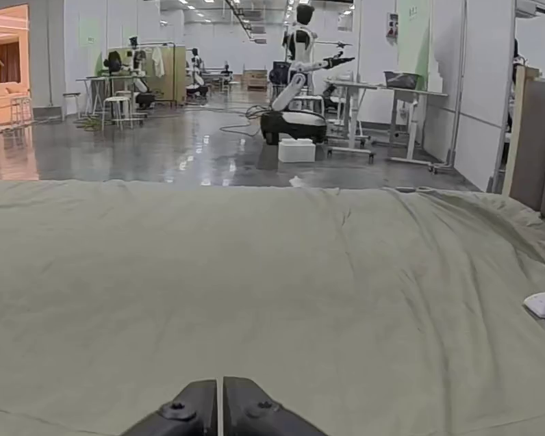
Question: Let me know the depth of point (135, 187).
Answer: 0.966 metres

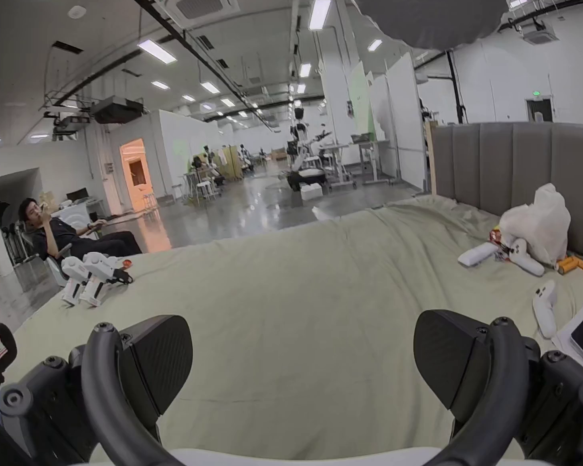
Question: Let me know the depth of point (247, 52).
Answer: 5.568 metres

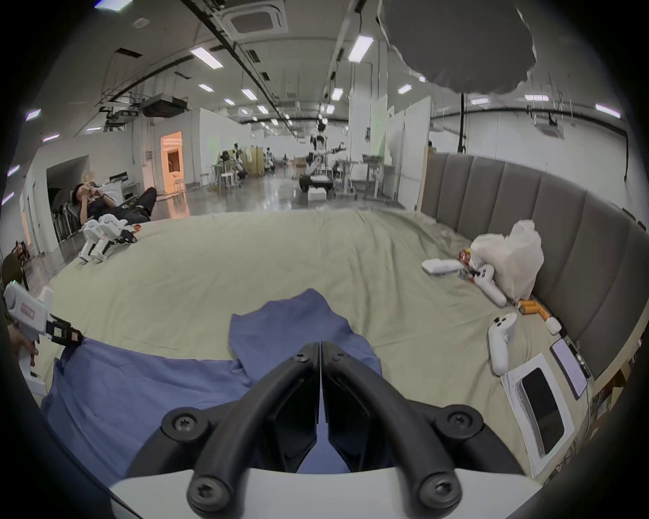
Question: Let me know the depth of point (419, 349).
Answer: 0.256 metres

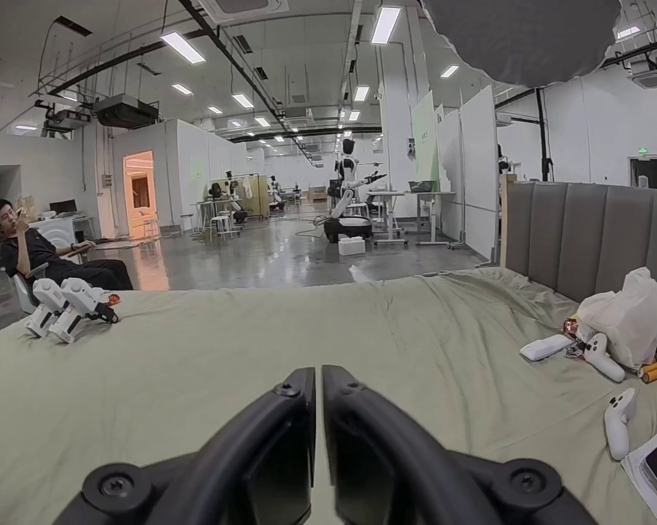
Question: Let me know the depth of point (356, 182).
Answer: 4.043 metres

